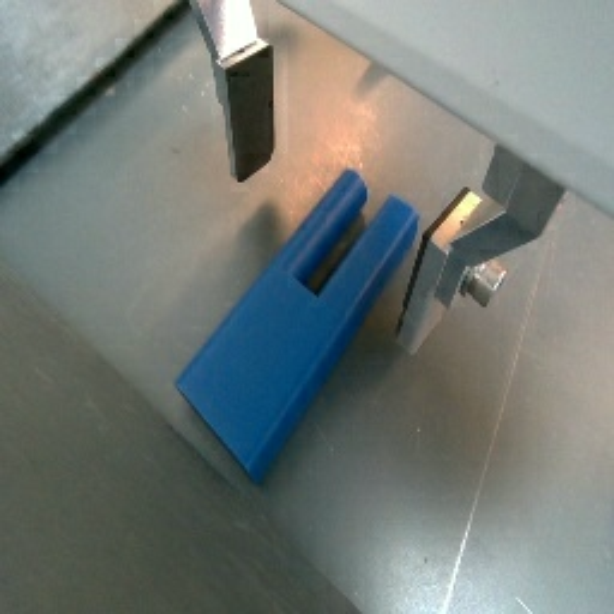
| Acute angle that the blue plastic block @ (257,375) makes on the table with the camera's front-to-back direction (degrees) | 44 |
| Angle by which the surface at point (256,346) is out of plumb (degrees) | 88 |
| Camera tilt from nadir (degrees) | 34 |
